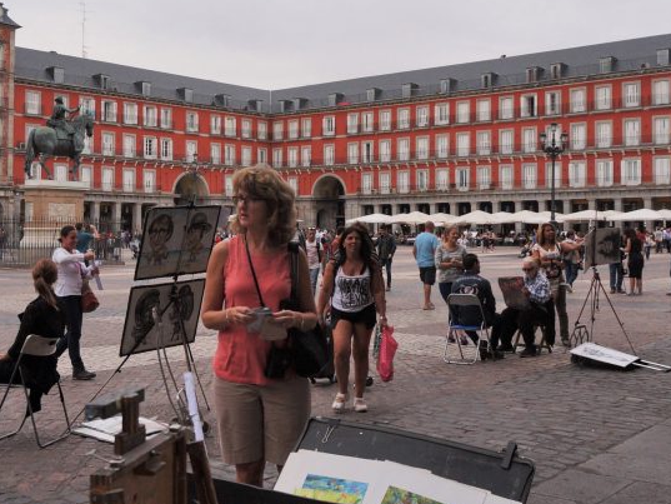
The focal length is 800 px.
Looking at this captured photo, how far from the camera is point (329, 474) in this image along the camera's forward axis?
2.43m

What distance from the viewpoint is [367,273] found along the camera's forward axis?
6304mm

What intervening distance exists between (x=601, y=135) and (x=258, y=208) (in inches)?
2015

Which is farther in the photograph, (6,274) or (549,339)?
(6,274)

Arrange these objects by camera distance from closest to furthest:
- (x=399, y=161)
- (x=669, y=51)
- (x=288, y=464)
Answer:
1. (x=288, y=464)
2. (x=669, y=51)
3. (x=399, y=161)

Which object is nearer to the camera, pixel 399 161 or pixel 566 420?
pixel 566 420

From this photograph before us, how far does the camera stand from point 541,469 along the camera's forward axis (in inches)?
190

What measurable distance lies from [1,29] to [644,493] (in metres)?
55.5

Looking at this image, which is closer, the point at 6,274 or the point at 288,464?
the point at 288,464

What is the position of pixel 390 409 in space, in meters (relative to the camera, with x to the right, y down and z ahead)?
(0.44, 1.25, 6.50)

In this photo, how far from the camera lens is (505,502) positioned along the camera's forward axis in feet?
7.25

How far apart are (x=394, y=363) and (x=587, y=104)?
46.4 metres

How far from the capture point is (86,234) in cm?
1905

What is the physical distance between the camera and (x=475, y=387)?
7493mm

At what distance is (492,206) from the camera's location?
181 feet

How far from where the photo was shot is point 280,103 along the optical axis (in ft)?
222

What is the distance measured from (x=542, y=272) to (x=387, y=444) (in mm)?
7591

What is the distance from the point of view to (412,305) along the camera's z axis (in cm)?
1511

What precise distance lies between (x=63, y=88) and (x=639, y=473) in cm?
5593

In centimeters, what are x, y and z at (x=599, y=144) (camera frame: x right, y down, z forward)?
(1673, -686, 5093)

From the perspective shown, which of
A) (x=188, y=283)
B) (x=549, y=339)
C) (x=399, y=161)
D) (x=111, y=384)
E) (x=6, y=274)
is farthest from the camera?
(x=399, y=161)

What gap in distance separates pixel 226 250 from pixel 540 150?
51653 mm

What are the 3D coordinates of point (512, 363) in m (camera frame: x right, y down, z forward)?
(1.95, 1.22, 8.95)
